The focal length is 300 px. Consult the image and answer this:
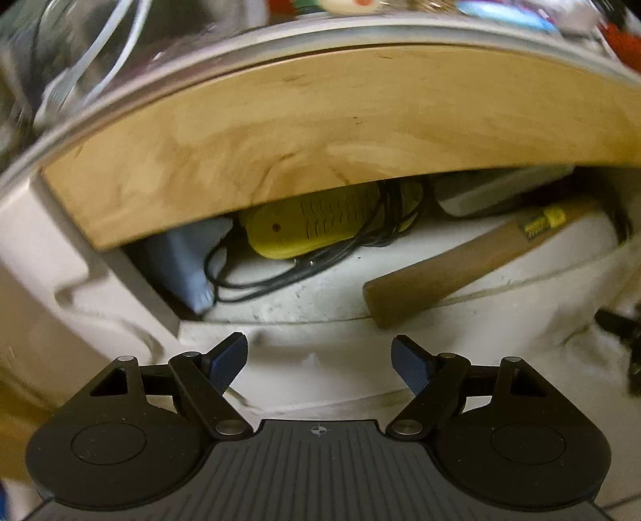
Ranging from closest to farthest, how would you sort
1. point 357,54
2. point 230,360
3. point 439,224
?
point 357,54, point 230,360, point 439,224

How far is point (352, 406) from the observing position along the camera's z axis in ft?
1.092

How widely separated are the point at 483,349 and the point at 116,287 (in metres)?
0.282

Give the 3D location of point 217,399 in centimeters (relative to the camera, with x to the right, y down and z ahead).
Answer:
(-2.7, 3.5, 7.2)

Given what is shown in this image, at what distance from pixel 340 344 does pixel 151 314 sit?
0.389ft

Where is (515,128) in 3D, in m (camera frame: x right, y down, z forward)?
(0.074, -0.053, 0.085)

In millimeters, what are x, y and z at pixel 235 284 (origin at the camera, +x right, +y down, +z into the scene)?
(-65, 11, 232)

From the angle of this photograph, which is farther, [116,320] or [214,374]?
[116,320]

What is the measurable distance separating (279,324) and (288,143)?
14.3cm

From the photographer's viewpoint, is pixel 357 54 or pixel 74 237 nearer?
pixel 357 54

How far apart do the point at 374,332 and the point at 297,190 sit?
11.6 centimetres

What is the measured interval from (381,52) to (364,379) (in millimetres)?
239

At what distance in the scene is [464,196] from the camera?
215 millimetres

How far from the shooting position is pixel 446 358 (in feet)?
0.324

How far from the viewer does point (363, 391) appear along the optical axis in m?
0.273

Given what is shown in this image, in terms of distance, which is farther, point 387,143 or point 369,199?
point 369,199

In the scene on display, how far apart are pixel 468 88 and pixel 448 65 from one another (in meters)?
0.011

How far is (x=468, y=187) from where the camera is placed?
0.687 feet

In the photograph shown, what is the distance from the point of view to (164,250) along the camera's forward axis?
0.192 meters

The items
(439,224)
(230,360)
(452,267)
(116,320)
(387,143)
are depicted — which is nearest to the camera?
(387,143)

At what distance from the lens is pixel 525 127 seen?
0.274 feet

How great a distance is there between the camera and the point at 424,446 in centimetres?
5.3

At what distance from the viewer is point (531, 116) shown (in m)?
0.080
